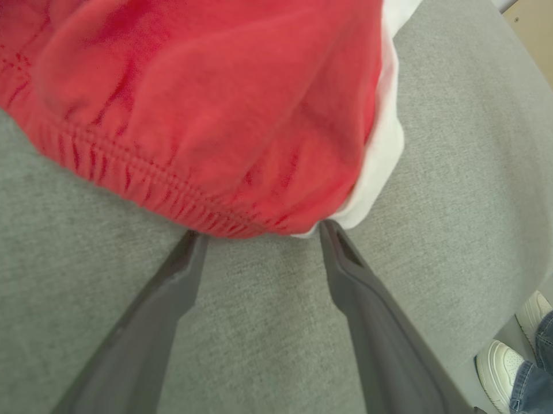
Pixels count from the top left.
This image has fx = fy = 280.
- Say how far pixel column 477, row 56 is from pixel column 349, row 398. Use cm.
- about 29 cm
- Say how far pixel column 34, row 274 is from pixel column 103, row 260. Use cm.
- about 2 cm
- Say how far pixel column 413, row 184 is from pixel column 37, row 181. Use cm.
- about 16 cm
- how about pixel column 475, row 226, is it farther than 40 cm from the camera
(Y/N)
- N
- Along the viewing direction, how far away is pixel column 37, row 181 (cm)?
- about 8 cm
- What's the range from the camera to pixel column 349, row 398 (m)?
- about 0.12 m
